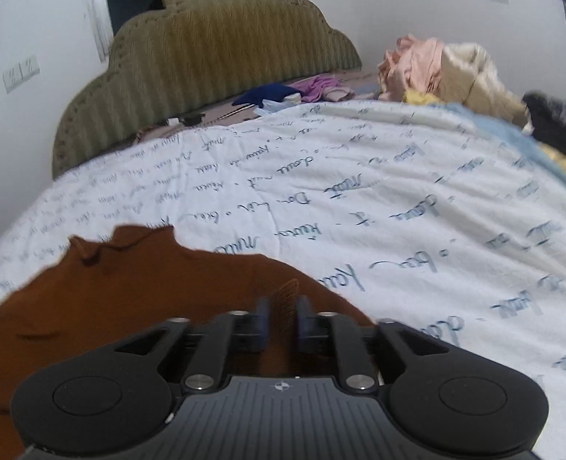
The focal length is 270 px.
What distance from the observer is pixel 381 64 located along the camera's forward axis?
886 millimetres

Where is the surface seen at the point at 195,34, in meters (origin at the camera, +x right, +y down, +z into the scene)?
(-0.404, -0.916, 0.996)

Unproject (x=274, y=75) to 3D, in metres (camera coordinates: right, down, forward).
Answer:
(-0.045, -0.878, 1.383)

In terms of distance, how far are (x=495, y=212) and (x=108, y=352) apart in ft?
0.92

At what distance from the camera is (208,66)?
1115 mm

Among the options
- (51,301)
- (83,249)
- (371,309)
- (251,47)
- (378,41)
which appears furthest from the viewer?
(378,41)

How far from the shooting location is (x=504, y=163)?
0.805ft

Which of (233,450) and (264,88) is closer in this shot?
(233,450)

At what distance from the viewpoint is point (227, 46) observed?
1.13m

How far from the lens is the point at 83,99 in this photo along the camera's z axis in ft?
2.62

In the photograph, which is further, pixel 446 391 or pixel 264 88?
pixel 264 88

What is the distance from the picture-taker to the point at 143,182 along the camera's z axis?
0.42m

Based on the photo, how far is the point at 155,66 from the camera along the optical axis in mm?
949

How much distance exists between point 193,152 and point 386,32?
1968 mm

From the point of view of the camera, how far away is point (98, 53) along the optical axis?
31.11 inches

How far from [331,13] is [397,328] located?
213.6 cm

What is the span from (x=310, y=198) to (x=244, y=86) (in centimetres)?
125.1

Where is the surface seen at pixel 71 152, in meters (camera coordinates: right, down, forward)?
(-0.859, -0.325, 0.841)

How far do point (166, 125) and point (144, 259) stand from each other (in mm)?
963

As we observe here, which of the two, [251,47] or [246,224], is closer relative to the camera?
[246,224]

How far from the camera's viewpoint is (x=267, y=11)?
117.3cm

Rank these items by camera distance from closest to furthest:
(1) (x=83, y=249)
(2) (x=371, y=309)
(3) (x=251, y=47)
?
(2) (x=371, y=309)
(1) (x=83, y=249)
(3) (x=251, y=47)
